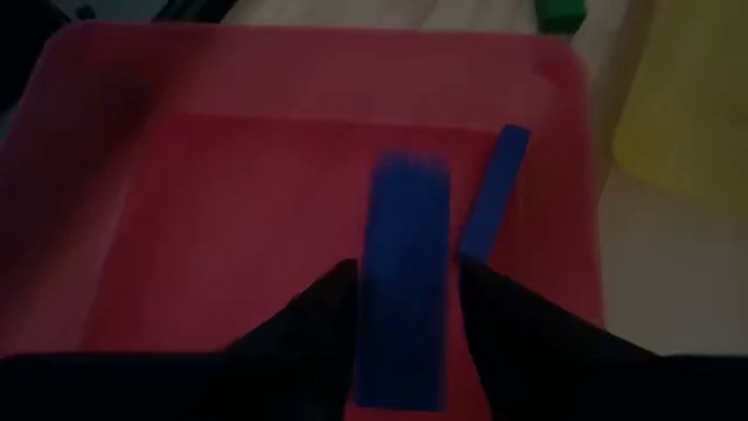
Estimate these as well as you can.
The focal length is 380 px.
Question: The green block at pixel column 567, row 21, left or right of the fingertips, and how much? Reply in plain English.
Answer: 11.1 cm right, roughly.

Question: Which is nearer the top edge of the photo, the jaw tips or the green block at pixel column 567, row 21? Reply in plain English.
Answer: The green block at pixel column 567, row 21 is nearer the top of the photo than the jaw tips.

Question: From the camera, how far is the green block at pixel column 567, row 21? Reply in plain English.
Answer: About 23.9 cm.

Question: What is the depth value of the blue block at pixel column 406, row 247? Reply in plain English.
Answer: Its depth is about 9.7 cm.

